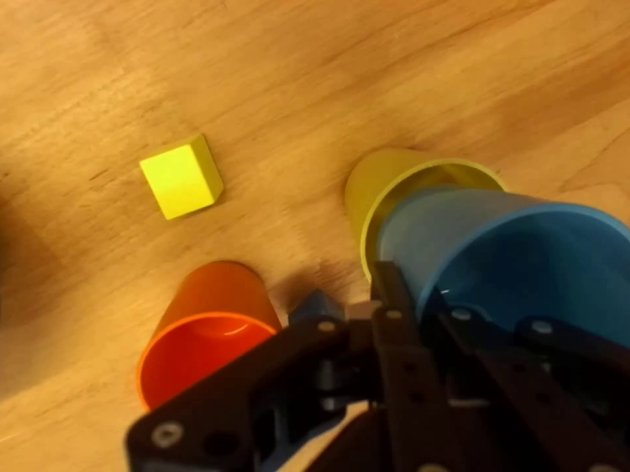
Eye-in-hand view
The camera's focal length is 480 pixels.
- further back: the spot at pixel <16, 134> or the spot at pixel <352, 330>: spot at pixel <16, 134>
- the spot at pixel <69, 273> range from camera (centimetres): 28.9
- lens-to-spot at pixel <128, 178> distance (centimetres): 27.5
- the spot at pixel <466, 73> camera depth (centimetres): 28.3
- depth to the spot at pixel <343, 101> (centimetres): 27.8
